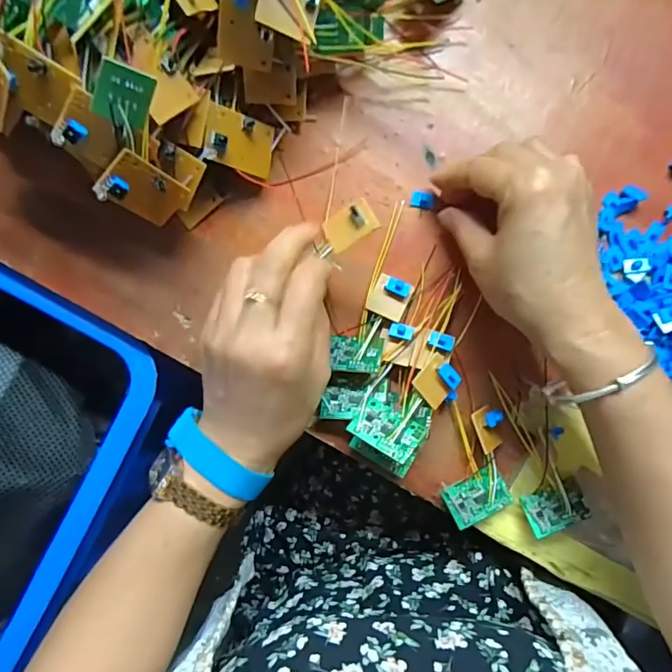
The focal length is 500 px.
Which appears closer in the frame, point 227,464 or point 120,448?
point 227,464

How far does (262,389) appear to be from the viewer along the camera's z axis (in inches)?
10.22

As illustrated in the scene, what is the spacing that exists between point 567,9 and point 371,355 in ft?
0.869

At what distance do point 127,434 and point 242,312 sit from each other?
16.6cm

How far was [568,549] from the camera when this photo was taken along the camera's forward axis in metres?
0.341

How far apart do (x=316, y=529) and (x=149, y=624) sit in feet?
0.572

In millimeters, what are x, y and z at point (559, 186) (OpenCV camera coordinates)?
(113, -73, 265)

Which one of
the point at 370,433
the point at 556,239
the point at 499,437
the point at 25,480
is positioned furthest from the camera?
the point at 25,480

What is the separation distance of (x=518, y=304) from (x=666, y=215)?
0.162 metres

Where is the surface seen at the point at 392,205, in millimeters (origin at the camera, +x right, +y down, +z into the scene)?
(38, -84, 351)

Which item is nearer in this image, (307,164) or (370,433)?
(370,433)

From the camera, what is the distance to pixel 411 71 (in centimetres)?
36.3

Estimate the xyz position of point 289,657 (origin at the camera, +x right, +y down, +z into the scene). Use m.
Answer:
(-0.022, 0.155, 0.220)

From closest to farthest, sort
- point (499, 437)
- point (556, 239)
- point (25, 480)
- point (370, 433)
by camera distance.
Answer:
point (556, 239) → point (370, 433) → point (499, 437) → point (25, 480)

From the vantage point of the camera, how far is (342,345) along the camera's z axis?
0.336 m

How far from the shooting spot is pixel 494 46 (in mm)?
361

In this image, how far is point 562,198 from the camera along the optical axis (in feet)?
0.866

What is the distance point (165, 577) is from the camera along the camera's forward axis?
0.279m

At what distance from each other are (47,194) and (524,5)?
34.4 cm

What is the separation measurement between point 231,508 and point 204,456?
3.6 centimetres

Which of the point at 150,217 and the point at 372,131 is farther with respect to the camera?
the point at 372,131

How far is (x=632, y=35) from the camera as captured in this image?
14.30 inches

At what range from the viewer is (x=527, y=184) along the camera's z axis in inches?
10.44
